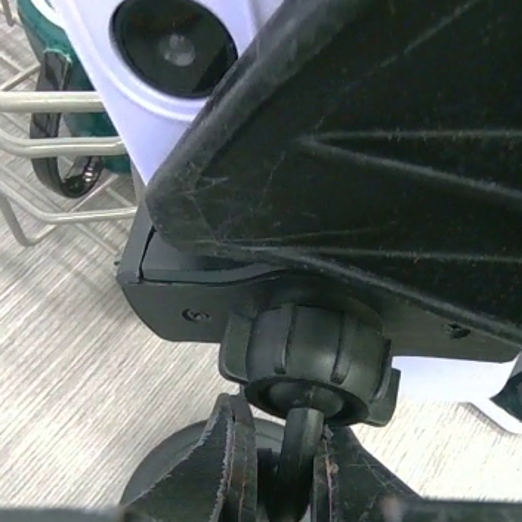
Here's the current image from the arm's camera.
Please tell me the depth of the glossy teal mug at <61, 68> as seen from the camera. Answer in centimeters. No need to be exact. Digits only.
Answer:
23
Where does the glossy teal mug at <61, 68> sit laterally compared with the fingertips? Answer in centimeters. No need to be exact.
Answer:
9 to the left
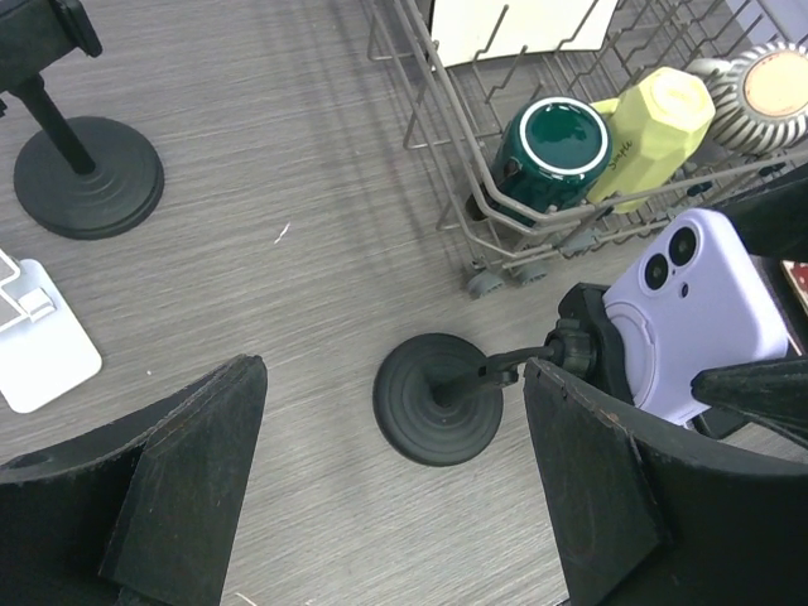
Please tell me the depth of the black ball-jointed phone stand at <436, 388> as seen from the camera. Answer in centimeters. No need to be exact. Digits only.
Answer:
41
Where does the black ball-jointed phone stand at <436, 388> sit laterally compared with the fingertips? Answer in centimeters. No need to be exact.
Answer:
3 to the right
